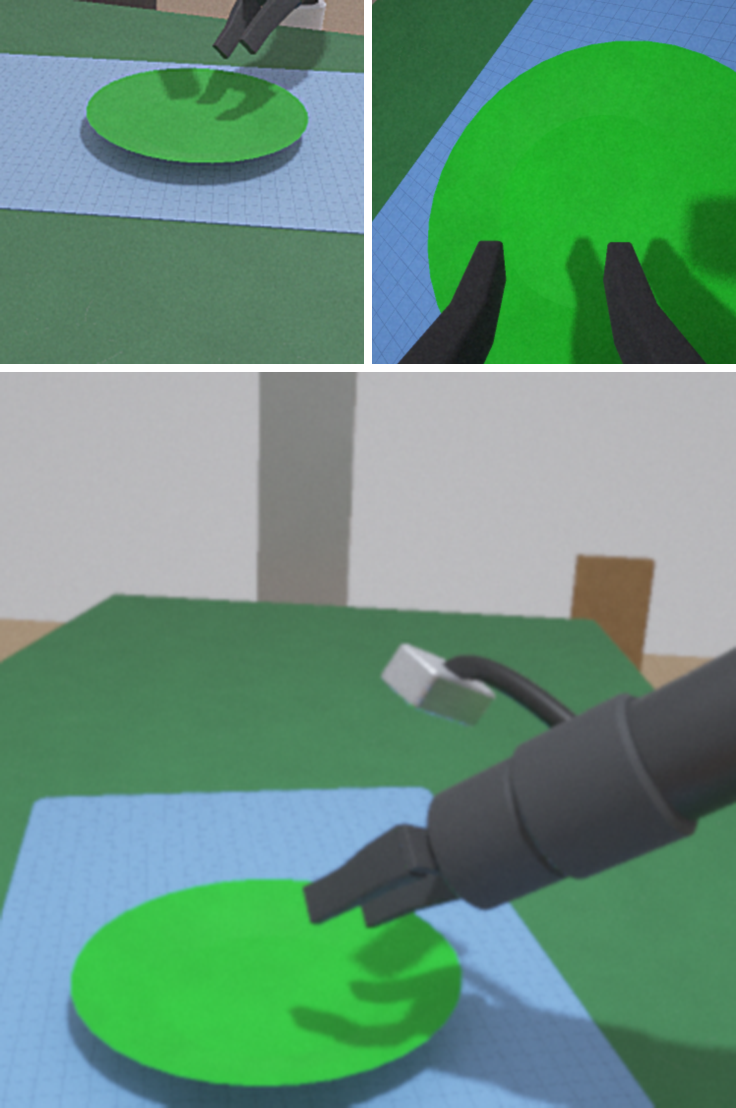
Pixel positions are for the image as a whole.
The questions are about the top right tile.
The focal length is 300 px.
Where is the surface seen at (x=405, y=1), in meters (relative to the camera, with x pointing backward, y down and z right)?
(-0.417, -0.248, -0.203)

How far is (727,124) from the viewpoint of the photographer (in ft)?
0.561

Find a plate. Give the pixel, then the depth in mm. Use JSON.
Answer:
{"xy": [640, 181], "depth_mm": 191}

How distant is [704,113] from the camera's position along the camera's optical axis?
0.593 feet

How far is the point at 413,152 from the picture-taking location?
299mm

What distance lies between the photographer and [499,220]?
224mm

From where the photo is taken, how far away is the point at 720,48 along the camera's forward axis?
20.6cm

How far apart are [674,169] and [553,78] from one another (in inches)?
4.58

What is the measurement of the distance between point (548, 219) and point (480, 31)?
23.5 centimetres

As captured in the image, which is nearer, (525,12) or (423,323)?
(423,323)

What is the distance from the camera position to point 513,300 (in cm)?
19.3

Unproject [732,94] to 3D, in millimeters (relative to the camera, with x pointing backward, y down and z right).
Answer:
(-171, -51, 104)

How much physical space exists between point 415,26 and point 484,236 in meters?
0.314

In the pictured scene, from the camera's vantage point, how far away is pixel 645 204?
18.5 centimetres

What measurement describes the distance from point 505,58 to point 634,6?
0.410ft

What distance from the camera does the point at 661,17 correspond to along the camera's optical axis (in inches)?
9.24
